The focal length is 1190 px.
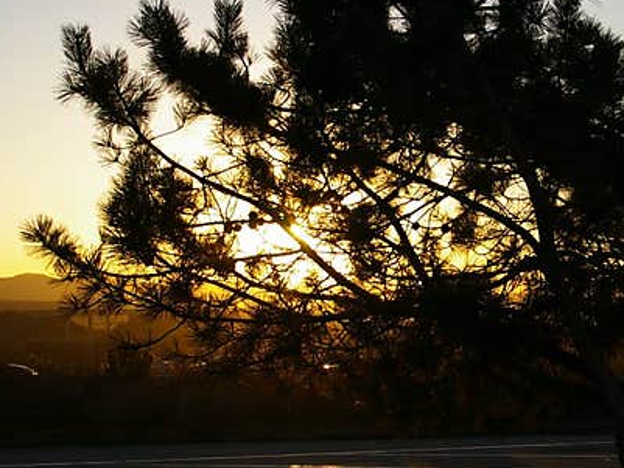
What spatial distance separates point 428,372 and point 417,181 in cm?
155

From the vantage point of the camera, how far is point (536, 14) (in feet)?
30.7

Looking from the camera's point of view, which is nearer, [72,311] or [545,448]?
[72,311]

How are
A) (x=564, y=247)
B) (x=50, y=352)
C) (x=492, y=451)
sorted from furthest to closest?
(x=50, y=352), (x=492, y=451), (x=564, y=247)

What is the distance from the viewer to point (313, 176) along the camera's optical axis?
9.32 metres

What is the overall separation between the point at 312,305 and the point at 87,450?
1653cm

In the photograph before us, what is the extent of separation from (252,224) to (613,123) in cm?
287

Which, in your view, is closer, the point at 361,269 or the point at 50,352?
the point at 361,269

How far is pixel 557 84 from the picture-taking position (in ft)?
30.0

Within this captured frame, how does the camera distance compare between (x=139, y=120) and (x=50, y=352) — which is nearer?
(x=139, y=120)

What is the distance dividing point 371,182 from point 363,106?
1.94 ft

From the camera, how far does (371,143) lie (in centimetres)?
906

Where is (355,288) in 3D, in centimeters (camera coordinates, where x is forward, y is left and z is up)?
(915, -34, -42)

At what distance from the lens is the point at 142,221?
9.17 m

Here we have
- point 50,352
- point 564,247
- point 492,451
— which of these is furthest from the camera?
point 50,352

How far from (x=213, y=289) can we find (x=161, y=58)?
75.6 inches

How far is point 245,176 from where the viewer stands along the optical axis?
9.46 m

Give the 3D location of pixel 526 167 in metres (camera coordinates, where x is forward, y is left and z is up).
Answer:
(8.87, -1.61, 0.50)

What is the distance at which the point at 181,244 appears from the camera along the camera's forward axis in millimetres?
9418

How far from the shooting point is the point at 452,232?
9.19 meters

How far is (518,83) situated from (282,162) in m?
1.94

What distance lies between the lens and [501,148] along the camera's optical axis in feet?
29.4

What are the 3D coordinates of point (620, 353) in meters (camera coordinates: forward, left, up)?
(9.59, -2.50, -0.97)
